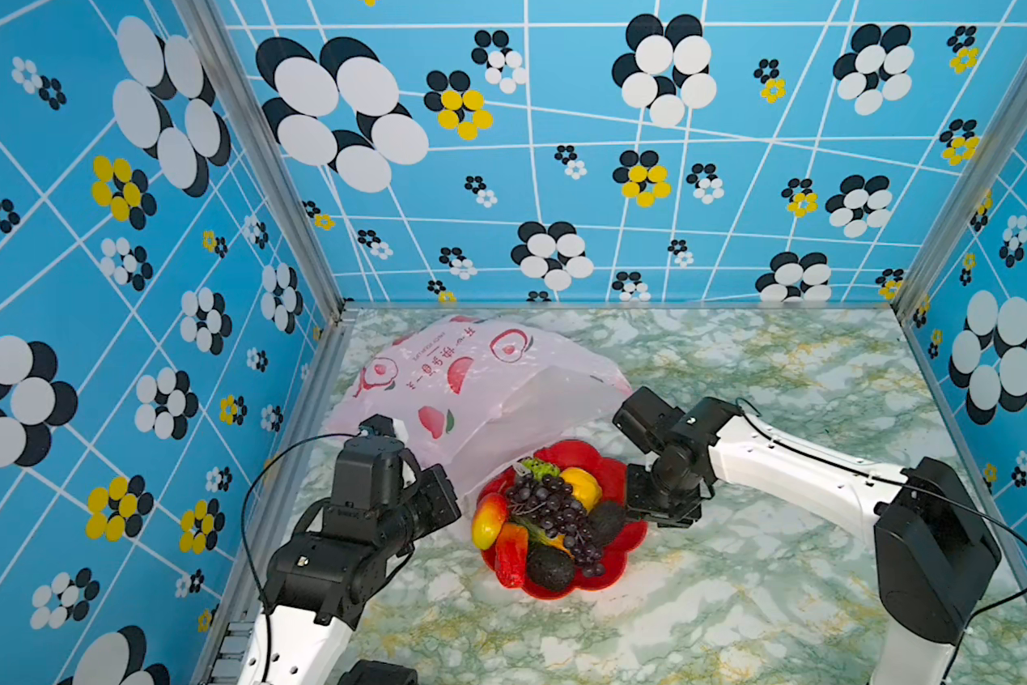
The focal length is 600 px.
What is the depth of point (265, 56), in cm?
88.1
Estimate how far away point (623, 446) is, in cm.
102.0
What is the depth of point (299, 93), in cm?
92.9
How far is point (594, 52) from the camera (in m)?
0.891
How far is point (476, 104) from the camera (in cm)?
94.5
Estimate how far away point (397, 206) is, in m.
1.093
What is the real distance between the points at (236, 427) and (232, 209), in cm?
34.1
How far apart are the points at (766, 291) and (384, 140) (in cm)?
78.9
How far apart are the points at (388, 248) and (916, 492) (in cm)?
98.9
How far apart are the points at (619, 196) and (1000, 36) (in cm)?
60.5
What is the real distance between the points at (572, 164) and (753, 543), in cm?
69.2
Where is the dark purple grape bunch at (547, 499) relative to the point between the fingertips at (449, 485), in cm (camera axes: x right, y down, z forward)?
12.2, 3.8, 8.1
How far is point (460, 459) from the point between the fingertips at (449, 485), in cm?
10.6
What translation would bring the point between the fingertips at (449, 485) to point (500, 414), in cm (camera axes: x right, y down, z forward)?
4.9, -7.9, 12.6
